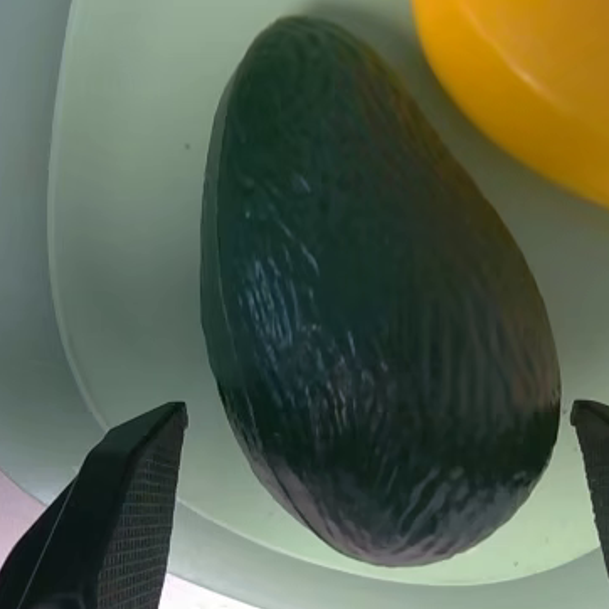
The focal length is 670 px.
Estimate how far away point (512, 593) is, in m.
0.170
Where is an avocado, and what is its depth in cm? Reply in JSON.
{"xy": [375, 286], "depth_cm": 9.7}
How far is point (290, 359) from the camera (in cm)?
10.0
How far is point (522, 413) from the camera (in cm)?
10.4
